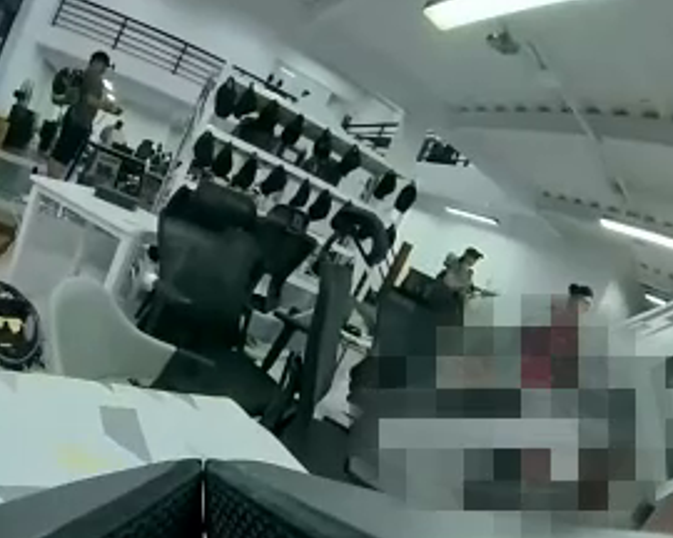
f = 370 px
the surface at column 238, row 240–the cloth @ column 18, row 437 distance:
1.47 meters
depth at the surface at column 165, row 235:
1.47 meters
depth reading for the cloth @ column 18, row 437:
0.32 meters
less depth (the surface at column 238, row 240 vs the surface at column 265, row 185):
The surface at column 238, row 240
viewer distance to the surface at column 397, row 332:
2.30 meters
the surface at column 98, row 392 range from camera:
0.48 meters
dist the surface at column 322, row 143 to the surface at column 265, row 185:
0.58 meters
